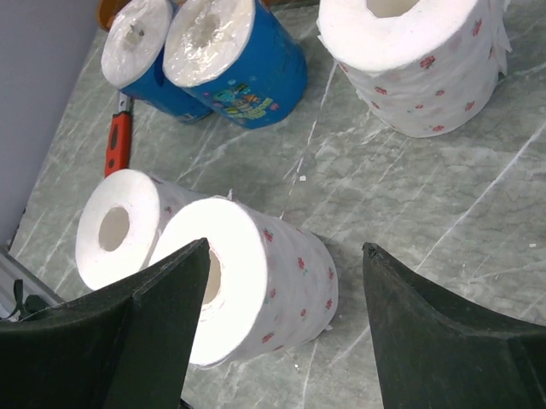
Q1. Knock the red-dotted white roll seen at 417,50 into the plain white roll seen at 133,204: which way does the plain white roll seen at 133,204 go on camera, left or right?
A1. left

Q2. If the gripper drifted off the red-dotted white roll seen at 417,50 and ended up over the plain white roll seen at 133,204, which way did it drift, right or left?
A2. left

